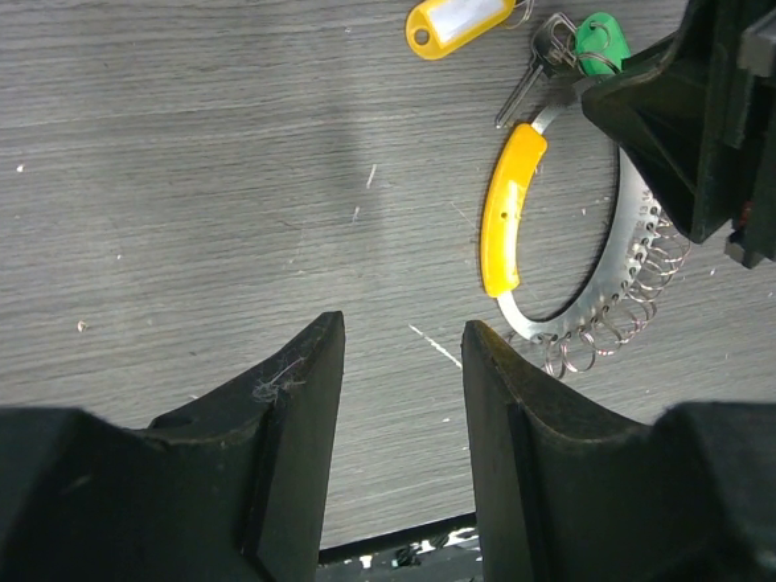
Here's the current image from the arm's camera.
Moving the gripper 82mm ahead, are its fingertips left short of the green key seen at [600, 36]?
Options: Yes | No
Yes
which way does the green key seen at [600, 36] need to move to get to the yellow key seen at [480, 0]? left or right?
Options: right | left
left
Would the fingertips overshoot the yellow key seen at [480, 0] if the gripper advanced 65mm?
Options: Yes | No
No
